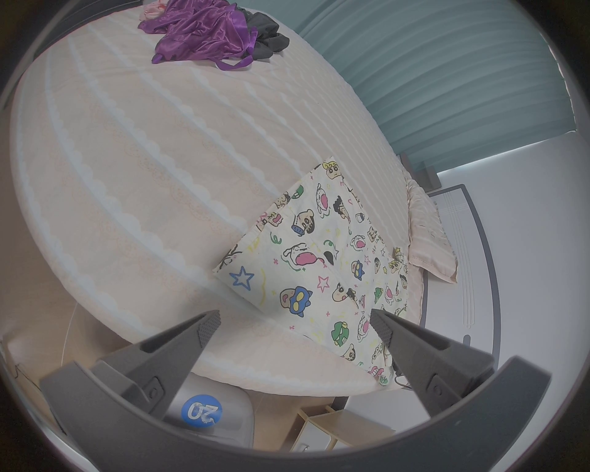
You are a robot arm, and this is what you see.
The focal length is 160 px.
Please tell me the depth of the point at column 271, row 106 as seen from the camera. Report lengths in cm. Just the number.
26.9

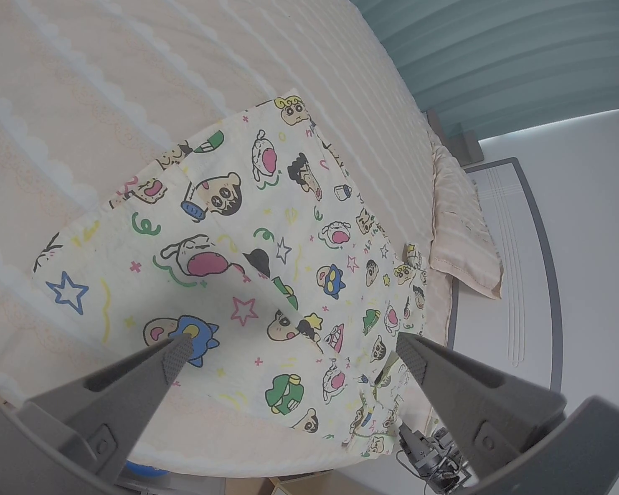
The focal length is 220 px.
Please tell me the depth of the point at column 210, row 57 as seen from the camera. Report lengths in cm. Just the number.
17.4

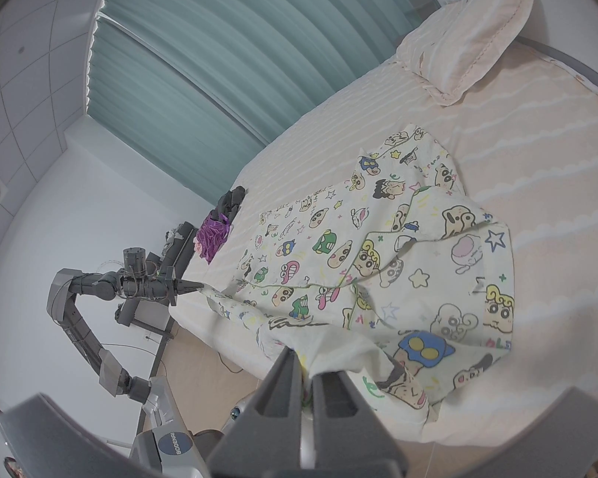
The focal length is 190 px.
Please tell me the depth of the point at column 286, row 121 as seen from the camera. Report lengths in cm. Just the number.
157.9

